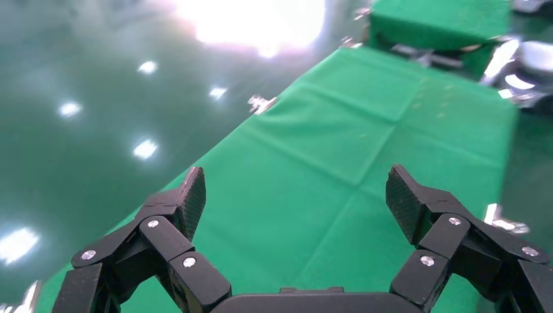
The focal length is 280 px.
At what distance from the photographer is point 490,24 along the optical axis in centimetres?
169.0

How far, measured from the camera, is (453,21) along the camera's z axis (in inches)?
67.17

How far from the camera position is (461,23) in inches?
66.53

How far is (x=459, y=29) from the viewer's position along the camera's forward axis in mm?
1639
